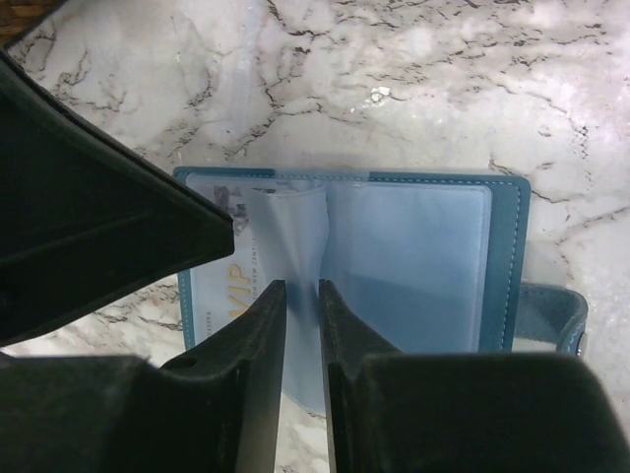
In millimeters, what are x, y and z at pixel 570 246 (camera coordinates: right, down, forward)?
(91, 3, 138)

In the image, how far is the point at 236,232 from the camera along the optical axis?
0.180m

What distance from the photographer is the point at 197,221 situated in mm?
137

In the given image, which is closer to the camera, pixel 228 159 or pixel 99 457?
pixel 99 457

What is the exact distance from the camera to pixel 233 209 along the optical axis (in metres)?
0.178

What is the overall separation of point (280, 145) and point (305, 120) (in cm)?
1.6

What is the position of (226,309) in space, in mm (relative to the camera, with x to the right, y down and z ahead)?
(-45, 35, 192)

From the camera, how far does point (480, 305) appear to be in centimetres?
14.7

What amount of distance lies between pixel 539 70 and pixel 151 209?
0.452 ft

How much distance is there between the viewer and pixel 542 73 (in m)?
0.130

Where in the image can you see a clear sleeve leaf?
[290, 241]

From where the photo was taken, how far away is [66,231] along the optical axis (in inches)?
4.27

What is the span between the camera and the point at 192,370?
0.069 meters

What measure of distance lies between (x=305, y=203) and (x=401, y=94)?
5.6 cm

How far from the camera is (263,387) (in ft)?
0.276

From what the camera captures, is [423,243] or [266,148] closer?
[423,243]

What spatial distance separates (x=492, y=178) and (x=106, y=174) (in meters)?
0.129

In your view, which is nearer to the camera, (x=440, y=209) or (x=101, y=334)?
(x=440, y=209)

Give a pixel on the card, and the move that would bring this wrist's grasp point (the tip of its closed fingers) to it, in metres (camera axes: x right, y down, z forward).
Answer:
[219, 297], offset (-0.043, 0.009, 0.043)
